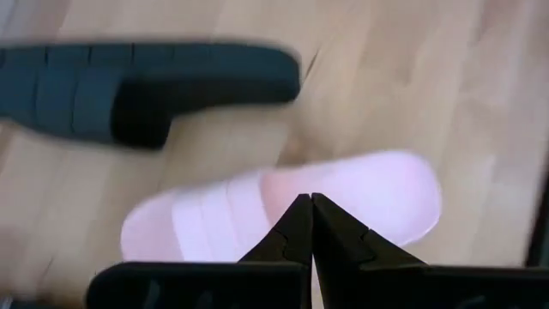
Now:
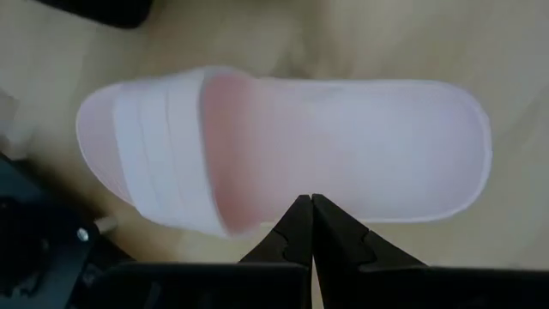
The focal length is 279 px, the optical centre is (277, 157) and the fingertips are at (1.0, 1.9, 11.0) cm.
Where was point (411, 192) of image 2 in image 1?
[395, 224]
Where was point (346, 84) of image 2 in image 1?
[340, 163]
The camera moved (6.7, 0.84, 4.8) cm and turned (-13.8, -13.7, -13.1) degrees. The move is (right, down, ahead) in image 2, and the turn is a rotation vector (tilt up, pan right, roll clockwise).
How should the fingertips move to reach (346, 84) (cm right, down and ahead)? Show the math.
Match in image 1: (340, 163)
Lens distortion: small
Corrected for the turn = (340, 163) rotated by (13.8, 13.7, 13.1) degrees = (422, 117)
Disparity in x = 422 − 346 = 76 px
Pixels from centre = 422 − 277 = 145 px
Depth = (focal length × move right − pixels from centre × move ahead) / disparity = (279 × 6.7 − 145 × 4.8) / 76 = (1869.3 − 696) / 76 = 1173.3 / 76 = 15.4 cm
Right of the camera = (x − centre x) × depth / focal length = (346 − 277) × 15.4 / 279 = 3.8 cm
Down from the camera = (y − centre y) × depth / focal length = (84 − 157) × 15.4 / 279 = -4.0 cm
Offset = (right, down, depth) − fingertips = (3.8, -4.0, 15.4) − (1.0, 1.9, 11.0) = (2.8, -5.9, 4.4) cm
Between the fingers? no
